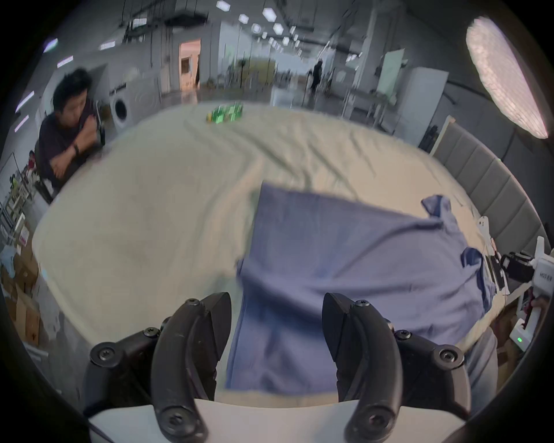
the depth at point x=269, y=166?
about 350 mm
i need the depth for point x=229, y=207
about 264 mm
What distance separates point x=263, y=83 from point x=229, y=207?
about 6786 mm
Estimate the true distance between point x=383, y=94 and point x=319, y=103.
about 1830 mm
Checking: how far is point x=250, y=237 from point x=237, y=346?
about 145 mm
